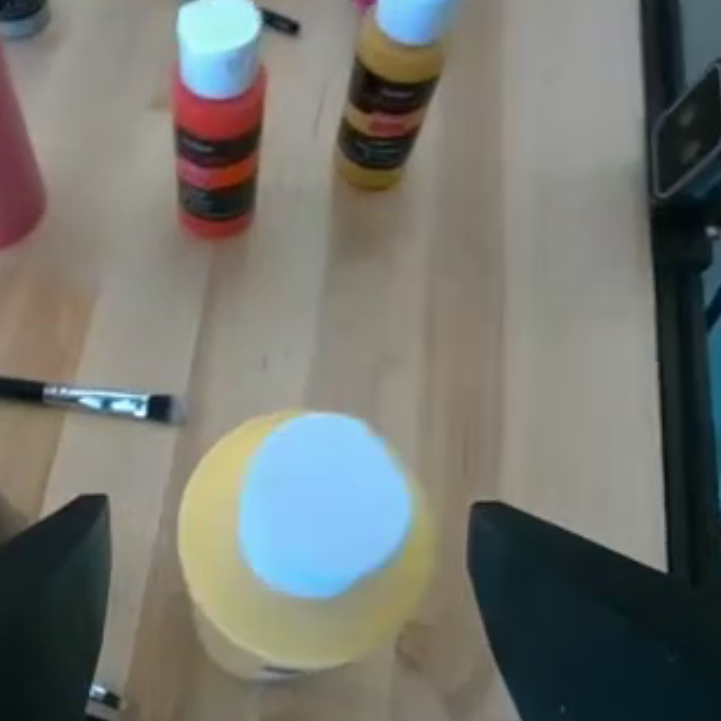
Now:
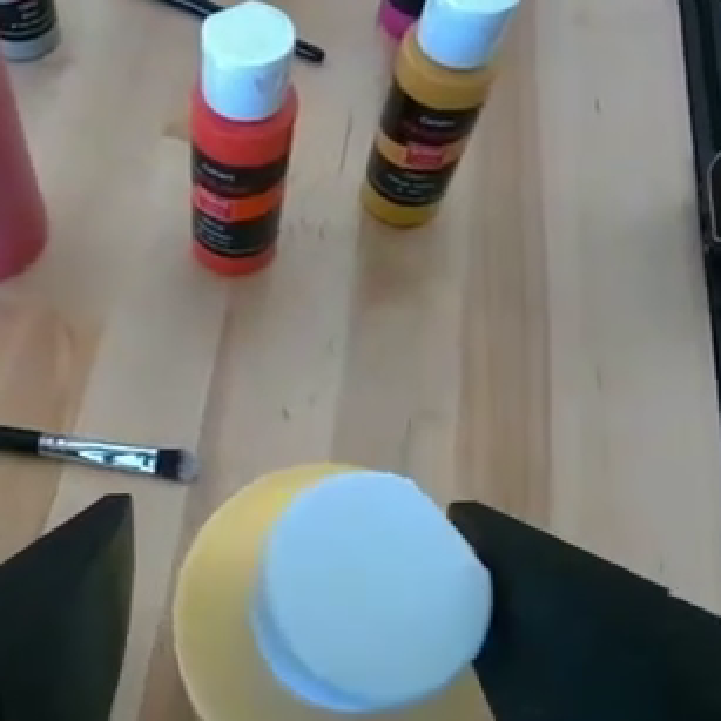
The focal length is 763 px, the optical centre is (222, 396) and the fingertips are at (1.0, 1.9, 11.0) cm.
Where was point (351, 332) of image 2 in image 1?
[324, 287]
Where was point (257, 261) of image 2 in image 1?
[237, 224]
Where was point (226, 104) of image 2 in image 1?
[201, 84]
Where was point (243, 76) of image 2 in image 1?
[215, 60]
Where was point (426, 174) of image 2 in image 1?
[390, 141]
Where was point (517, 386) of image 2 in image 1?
[474, 336]
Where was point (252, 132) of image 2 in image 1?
[226, 108]
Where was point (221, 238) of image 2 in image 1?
[203, 204]
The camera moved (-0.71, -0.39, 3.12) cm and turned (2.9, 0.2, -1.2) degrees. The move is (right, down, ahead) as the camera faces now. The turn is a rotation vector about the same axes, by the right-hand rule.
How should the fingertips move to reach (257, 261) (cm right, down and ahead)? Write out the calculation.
Match in image 1: (237, 224)
Lens distortion: small
Without the rotation = (237, 224) rotated by (-2.9, -0.2, 1.2) degrees = (237, 264)
Shift in x = 237 - 257 = -20 px
Pixels from centre = 237 - 222 = 15 px
Depth = (focal length · move right - pixels from centre · move ahead) / shift = (763 · (-0.71) - 15 · 3.12) / (-20) = (-541.73 - 46.8) / (-20) = -588.53 / (-20) = 29.4 cm
Right of the camera = (x - centre x) · depth / focal length = (257 - 222) · 29.4 / 763 = 1.3 cm
Down from the camera = (y - centre y) · depth / focal length = (261 - 396) · 29.4 / 763 = -5.2 cm
Offset = (right, down, depth) - fingertips = (1.3, -5.2, 29.4) - (1.0, 1.9, 11.0) = (0.3, -7.1, 18.4) cm
Would the fingertips close on that exact spot? no
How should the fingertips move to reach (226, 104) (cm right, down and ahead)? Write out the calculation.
Match in image 1: (201, 84)
Lens distortion: small
Without the rotation = (201, 84) rotated by (-2.9, -0.2, 1.2) degrees = (205, 128)
Shift in y = 128 - 104 = 24 px
Pixels from centre = 128 - 396 = -268 px
Depth = (focal length · move down - pixels from centre · move ahead) / shift = (763 · (-0.39) - (-268) · 3.12) / 24 = (-297.57 - (-836.16)) / 24 = 538.59 / 24 = 22.4 cm
Right of the camera = (x - centre x) · depth / focal length = (226 - 222) · 22.4 / 763 = 0.1 cm
Down from the camera = (y - centre y) · depth / focal length = (104 - 396) · 22.4 / 763 = -8.6 cm
Offset = (right, down, depth) - fingertips = (0.1, -8.6, 22.4) - (1.0, 1.9, 11.0) = (-0.9, -10.5, 11.4) cm
Would the fingertips close on that exact spot? no
